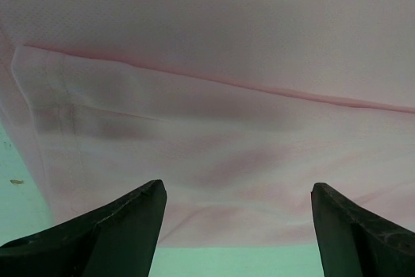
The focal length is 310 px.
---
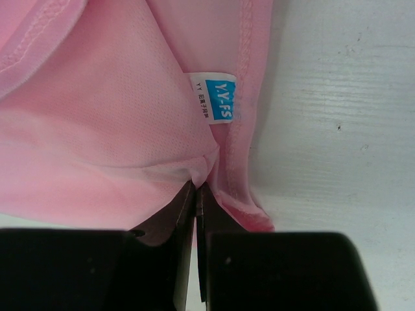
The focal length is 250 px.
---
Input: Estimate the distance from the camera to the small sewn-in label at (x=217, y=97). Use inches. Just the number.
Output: 4.6
